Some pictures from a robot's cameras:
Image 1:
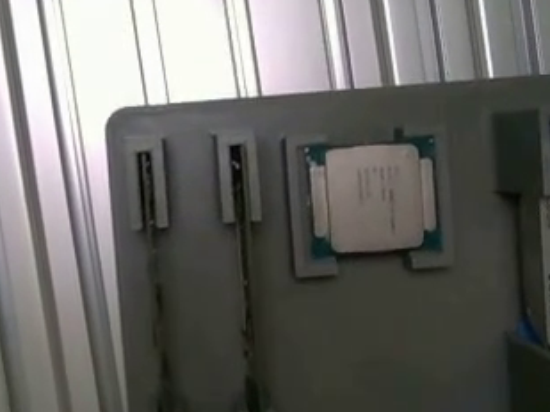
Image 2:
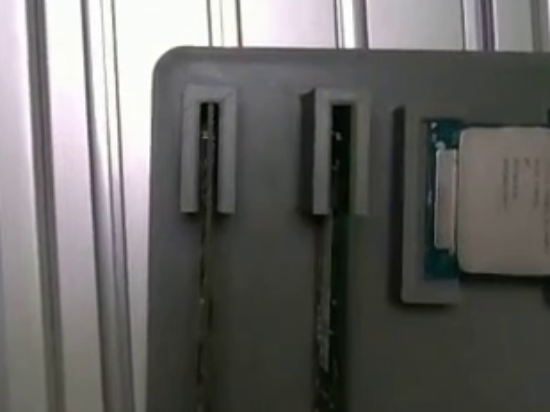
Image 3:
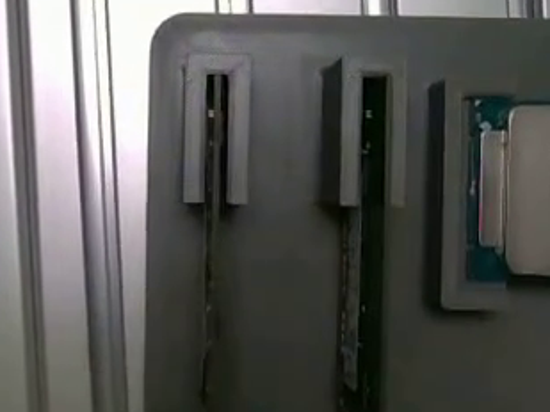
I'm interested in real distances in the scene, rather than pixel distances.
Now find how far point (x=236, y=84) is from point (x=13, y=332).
About 9.3cm.
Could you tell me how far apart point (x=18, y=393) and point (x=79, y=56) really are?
That's roughly 9.6cm.
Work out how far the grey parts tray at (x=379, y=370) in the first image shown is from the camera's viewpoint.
30.7cm or so.
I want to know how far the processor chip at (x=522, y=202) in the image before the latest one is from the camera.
Roughly 21.0cm from the viewpoint.
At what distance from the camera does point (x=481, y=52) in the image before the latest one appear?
Looks like 22.3cm.
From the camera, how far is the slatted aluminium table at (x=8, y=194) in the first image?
29.1cm.
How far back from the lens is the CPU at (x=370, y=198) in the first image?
About 28.8cm from the camera.
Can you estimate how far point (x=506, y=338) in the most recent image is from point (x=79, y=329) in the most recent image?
Around 11.4cm, point to point.
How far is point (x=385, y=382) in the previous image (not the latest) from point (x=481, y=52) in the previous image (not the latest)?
Roughly 10.5cm.
